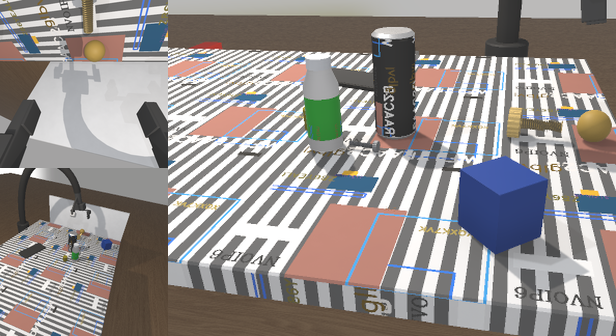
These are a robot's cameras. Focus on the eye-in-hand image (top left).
Give me the depth of the ball at (94,50).
Options: 17.8 cm | 8.5 cm
-> 17.8 cm
What distance separates the bolt at (87,15) from the camera?
Options: 7.2 cm | 14.8 cm
-> 14.8 cm
Taking 60 cm as the threshold, is the spot at pixel (15,46) beyond it from the camera?
Options: No | Yes
-> No
what depth is the spot at pixel (65,38) at
Options: 6.1 cm | 21.1 cm | 9.2 cm | 14.0 cm
-> 21.1 cm
What distance separates the spot at pixel (15,96) from the camera?
Options: 386.7 cm | 654.4 cm | 228.5 cm | 135.1 cm
-> 228.5 cm
